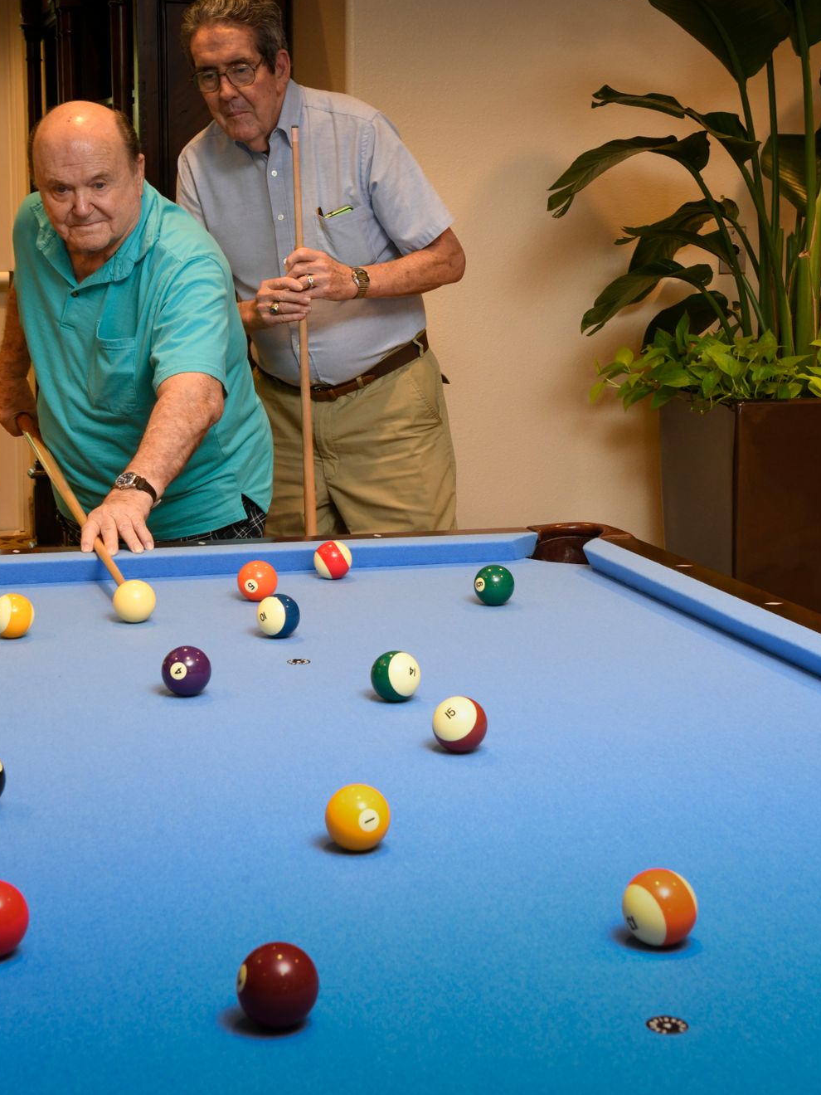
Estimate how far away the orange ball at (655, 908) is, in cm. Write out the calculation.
Edge pixels: (659, 868), (659, 949)
Physical span ≈ 4.8 cm
Apparent span = 949 - 868 = 81 px
Focal length ≈ 1490 px
Depth = focal length × physical span / apparent span = 1490 × 4.8 / 81 = 88.3 cm
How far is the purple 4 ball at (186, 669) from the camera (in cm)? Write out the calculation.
Edge pixels: (186, 646), (186, 697)
Physical span ≈ 4.8 cm
Apparent span = 697 - 646 = 51 px
Depth = focal length × physical span / apparent span = 1490 × 4.8 / 51 = 140.2 cm
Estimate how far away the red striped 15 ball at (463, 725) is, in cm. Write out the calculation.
Edge pixels: (459, 696), (459, 754)
Physical span ≈ 4.8 cm
Apparent span = 754 - 696 = 58 px
Depth = focal length × physical span / apparent span = 1490 × 4.8 / 58 = 123.3 cm
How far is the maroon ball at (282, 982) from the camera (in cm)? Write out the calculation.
Edge pixels: (276, 942), (276, 1034)
Physical span ≈ 4.8 cm
Apparent span = 1034 - 942 = 92 px
Depth = focal length × physical span / apparent span = 1490 × 4.8 / 92 = 77.7 cm
